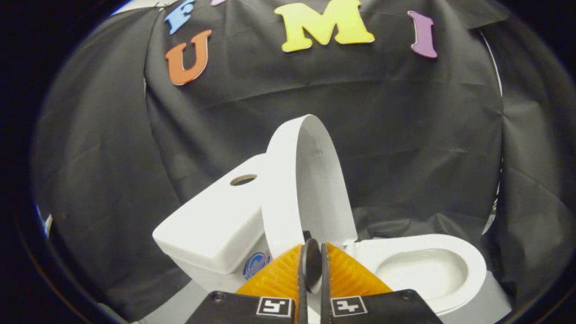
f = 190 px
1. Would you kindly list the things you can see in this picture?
There is a white toilet with its lid raised, a gripper with orange fingers, black fabric, and several colorful letters.
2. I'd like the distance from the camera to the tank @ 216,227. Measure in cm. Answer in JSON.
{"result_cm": 16.4}
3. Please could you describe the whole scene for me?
A gripper with orange fingers and black-and-white markers reaches toward a white toilet whose lid is raised. Black fabric covers the area behind it, and colorful letters are placed along the top of the view.
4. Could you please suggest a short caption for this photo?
Gripper at a white toy toilet
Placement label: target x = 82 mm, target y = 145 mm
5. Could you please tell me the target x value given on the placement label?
The target x value is 82 mm.
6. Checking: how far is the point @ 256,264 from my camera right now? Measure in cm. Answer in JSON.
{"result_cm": 17.2}
